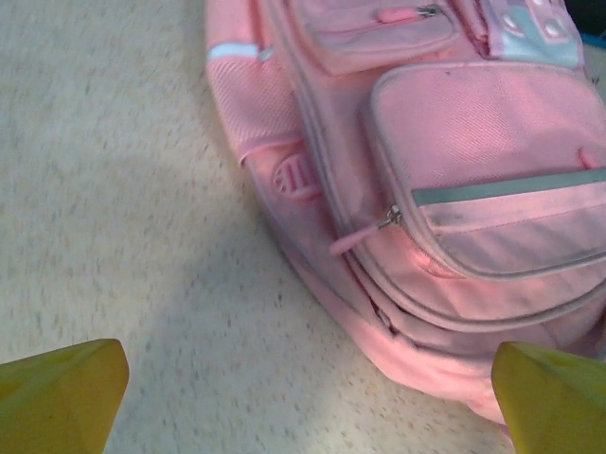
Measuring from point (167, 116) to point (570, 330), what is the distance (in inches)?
13.45

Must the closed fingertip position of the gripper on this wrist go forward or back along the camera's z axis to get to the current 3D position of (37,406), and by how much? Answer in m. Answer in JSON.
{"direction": "back", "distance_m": 0.028}

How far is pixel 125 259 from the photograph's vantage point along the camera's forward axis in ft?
0.849

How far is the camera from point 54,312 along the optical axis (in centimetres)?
23.6

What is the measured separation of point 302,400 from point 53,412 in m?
0.206

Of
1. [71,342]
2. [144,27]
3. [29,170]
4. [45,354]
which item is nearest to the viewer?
[45,354]

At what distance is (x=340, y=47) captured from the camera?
241 mm

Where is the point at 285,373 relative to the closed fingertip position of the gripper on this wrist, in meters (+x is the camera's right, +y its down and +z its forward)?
(-0.013, 0.068, 0.163)

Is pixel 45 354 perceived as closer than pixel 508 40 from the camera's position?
Yes

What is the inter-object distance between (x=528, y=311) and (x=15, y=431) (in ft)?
0.813

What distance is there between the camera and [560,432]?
0.231 feet

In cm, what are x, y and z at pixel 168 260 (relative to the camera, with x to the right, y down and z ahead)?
(-9.7, 2.5, 26.6)

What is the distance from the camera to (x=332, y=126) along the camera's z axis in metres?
0.239

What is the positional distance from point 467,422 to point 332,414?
4.17 inches

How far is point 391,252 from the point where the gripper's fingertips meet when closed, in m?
0.139

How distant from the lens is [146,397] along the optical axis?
0.755 feet

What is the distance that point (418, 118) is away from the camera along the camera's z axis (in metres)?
0.224

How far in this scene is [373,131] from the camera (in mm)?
217

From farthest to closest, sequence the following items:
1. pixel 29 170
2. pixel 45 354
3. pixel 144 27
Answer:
pixel 144 27 > pixel 29 170 > pixel 45 354

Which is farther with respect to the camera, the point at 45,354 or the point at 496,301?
the point at 496,301

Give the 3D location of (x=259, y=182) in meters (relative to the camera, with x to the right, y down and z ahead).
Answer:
(-0.032, -0.033, 0.271)

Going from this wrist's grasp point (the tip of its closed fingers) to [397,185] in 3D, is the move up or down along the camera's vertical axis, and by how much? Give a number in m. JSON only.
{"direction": "up", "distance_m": 0.057}

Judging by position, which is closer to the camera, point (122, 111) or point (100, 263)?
point (100, 263)

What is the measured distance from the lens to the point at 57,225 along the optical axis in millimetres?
256

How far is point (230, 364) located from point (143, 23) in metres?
0.318

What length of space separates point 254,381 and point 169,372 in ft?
0.184

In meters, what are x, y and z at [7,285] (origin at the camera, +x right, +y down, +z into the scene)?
(-0.191, 0.038, 0.235)
